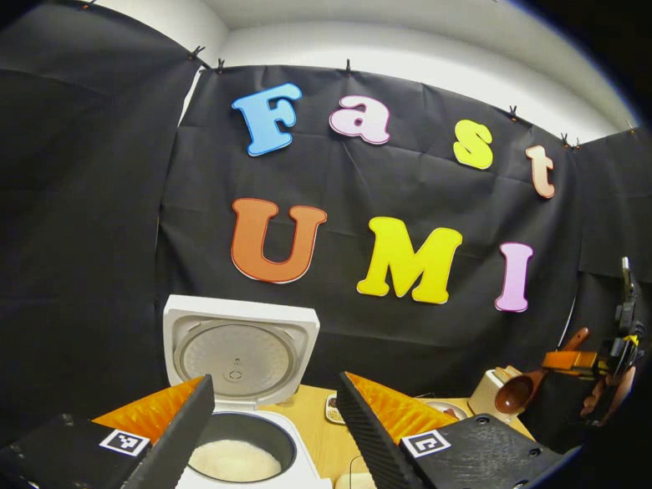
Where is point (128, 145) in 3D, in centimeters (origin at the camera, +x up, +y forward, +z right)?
(36.9, 60.2, -58.8)

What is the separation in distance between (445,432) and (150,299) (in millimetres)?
948

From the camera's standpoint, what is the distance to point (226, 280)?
2.646 ft

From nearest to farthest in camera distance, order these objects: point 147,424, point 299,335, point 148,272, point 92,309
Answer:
point 147,424
point 299,335
point 92,309
point 148,272

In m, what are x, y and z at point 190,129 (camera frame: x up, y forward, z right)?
(0.491, 0.802, -0.474)

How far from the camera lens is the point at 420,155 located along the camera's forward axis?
0.82m

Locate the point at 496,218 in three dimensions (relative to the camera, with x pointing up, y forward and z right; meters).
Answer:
(0.113, 0.806, 0.613)

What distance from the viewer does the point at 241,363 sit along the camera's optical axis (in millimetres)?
354

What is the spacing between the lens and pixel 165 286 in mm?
778

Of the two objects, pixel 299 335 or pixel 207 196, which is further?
pixel 207 196

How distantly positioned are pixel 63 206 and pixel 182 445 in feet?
2.48

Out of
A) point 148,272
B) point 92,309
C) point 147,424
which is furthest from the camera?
point 148,272

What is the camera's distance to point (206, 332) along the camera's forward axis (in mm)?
319

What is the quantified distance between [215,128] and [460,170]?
2.851ft

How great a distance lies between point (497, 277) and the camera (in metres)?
0.81

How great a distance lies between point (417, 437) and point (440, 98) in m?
1.12

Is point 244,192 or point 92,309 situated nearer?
point 92,309

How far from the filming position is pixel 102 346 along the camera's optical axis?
55.2 centimetres

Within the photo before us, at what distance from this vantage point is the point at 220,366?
34.6 centimetres

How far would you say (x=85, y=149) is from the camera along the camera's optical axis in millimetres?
465

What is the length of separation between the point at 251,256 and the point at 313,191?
30.7cm

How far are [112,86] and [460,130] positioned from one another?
1.18 metres
